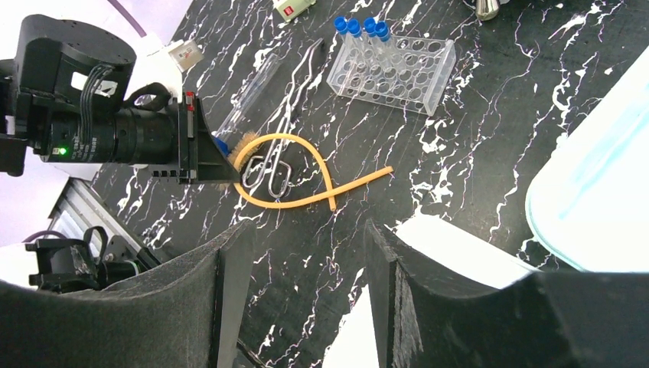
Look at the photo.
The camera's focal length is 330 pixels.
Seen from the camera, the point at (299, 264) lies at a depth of 40.4 centimetres.
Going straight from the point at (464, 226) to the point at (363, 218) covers 10.7 centimetres.
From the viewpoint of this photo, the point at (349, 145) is 41.5 centimetres away.
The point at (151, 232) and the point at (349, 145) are 36.2 centimetres apart.
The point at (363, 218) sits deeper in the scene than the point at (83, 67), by 13.2 centimetres.
